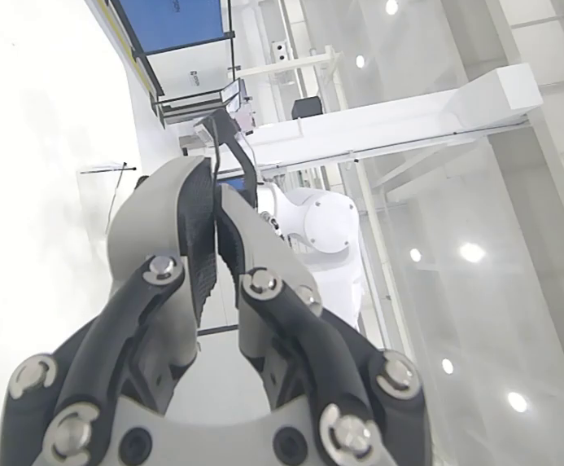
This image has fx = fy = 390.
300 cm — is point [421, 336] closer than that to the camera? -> no
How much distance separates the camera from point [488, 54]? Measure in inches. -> about 185.4 in
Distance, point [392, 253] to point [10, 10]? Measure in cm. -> about 600.0 cm
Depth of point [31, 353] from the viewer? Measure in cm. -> about 27.3 cm
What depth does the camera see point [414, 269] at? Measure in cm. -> about 571.9 cm
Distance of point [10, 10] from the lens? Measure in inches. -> about 11.4 in
